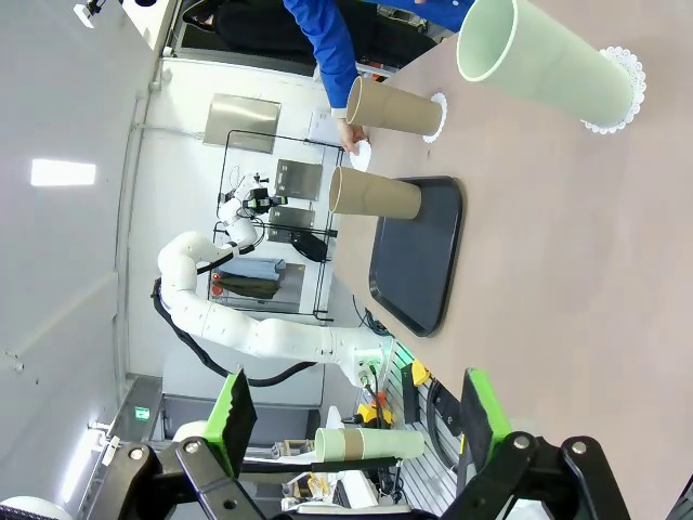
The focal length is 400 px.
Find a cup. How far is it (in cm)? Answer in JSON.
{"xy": [357, 192], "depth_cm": 65.8}
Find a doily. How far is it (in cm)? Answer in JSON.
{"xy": [619, 54], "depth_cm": 28.2}
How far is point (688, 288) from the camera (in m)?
0.223
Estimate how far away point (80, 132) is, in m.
2.312
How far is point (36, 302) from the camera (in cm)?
206.0
